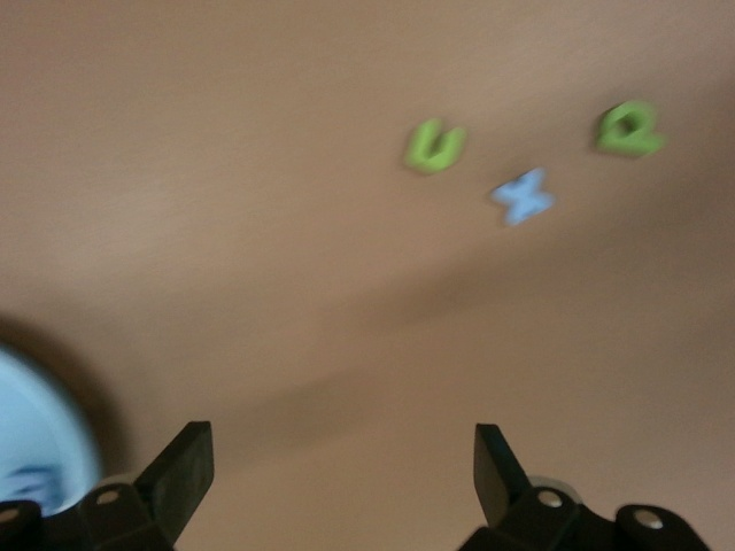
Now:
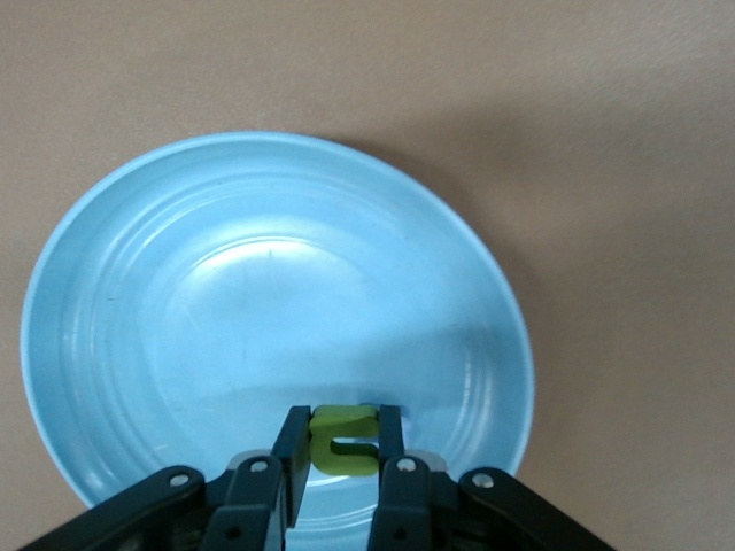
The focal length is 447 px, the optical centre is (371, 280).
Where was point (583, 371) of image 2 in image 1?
[154, 431]
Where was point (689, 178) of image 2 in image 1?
[173, 311]
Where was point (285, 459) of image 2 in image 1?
on the gripper
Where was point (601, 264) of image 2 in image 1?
[140, 366]
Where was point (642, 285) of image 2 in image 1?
[169, 375]
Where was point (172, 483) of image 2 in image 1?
on the gripper
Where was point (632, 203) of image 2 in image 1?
[145, 329]
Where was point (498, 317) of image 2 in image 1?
[57, 410]
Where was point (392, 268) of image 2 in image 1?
[7, 383]
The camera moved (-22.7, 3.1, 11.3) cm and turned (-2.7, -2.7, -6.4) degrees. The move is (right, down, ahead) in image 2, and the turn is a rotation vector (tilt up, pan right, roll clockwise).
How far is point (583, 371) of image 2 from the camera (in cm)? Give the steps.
In image 1: (154, 431)
Lens distortion: small
Corrected for the turn = (154, 431) rotated by (2.7, 2.7, 6.4) degrees = (168, 382)
Shift in x = 168 - 583 = -415 px
Pixels from centre = 168 - 371 = -203 px
Depth = (focal length · move right - pixels from centre · move ahead) / shift = (447 · (-22.7) - (-203) · 11.3) / (-415) = (-10146.9 - (-2293.9)) / (-415) = -7853 / (-415) = 18.9 cm
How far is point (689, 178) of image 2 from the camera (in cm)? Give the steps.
In image 1: (173, 311)
Lens distortion: small
Corrected for the turn = (173, 311) rotated by (2.7, 2.7, 6.4) degrees = (197, 269)
Shift in x = 197 - 689 = -492 px
Pixels from centre = 197 - 371 = -174 px
Depth = (focal length · move right - pixels from centre · move ahead) / shift = (447 · (-22.7) - (-174) · 11.3) / (-492) = (-10146.9 - (-1966.2)) / (-492) = -8180.7 / (-492) = 16.6 cm
